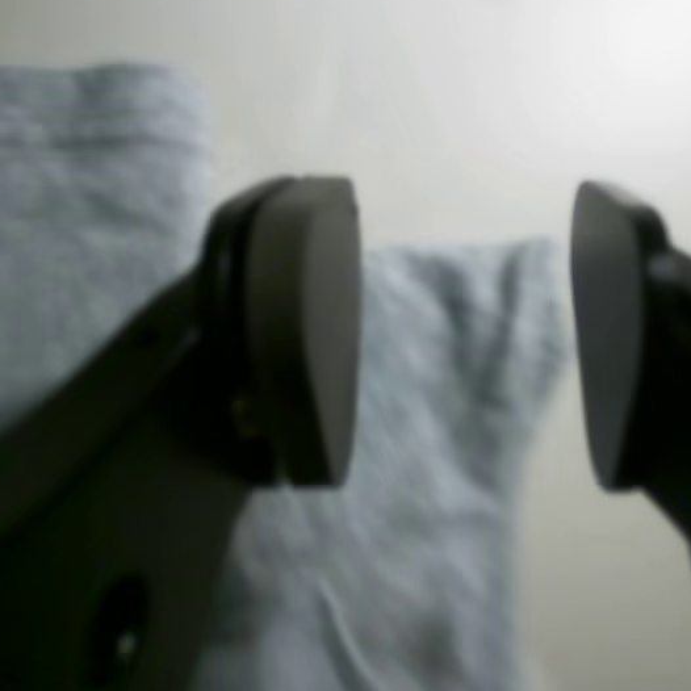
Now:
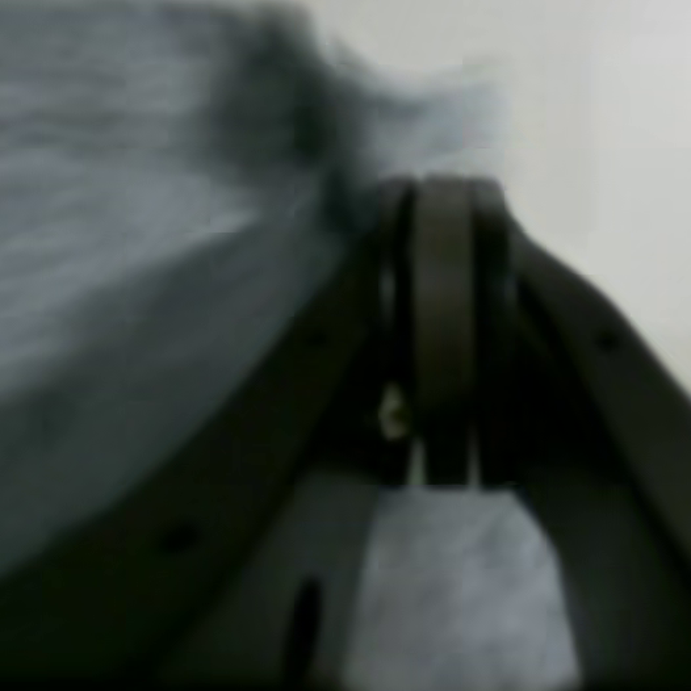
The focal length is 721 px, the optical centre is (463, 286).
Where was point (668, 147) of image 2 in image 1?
[247, 60]
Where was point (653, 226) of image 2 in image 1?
[250, 119]
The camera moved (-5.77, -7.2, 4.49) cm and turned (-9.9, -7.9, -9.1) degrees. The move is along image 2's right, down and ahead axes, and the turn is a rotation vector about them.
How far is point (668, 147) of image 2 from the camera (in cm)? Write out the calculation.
Same point in image 1: (247, 60)
Lens distortion: small
With the camera's turn undone = (247, 60) rotated by (9.9, 7.9, 9.1) degrees = (389, -103)
Disparity in x = 389 − 668 = -279 px
Pixels from centre = 389 − 463 = -74 px
Depth = (focal length × move right − pixels from centre × move ahead) / disparity = (721 × (-5.77) − (-74) × 4.49) / (-279) = (-4160.17 − (-332.26)) / (-279) = -3827.91 / (-279) = 13.7 cm
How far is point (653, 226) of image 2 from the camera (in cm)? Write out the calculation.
Same point in image 1: (250, 119)
Lens distortion: small
With the camera's turn undone = (250, 119) rotated by (9.9, 7.9, 9.1) degrees = (385, -37)
Disparity in x = 385 − 653 = -268 px
Pixels from centre = 385 − 463 = -78 px
Depth = (focal length × move right − pixels from centre × move ahead) / disparity = (721 × (-5.77) − (-78) × 4.49) / (-268) = (-4160.17 − (-350.22)) / (-268) = -3809.95 / (-268) = 14.2 cm
